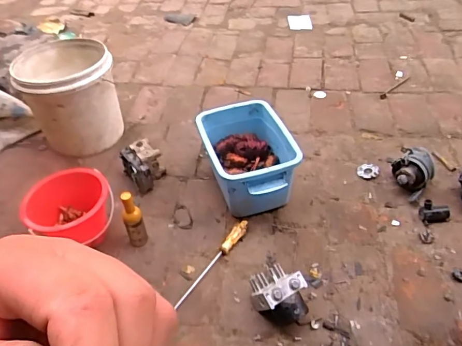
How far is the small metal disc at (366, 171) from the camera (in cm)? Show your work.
Edges: (356, 171), (379, 171)
Real size ≈ 6.0 cm
Size in the image = 379 - 356 = 23 px
Focal length ≈ 400 px
Distance from the camera = focal length * real size / size in the image = 400 * 6.0 / 23 = 104.3 cm
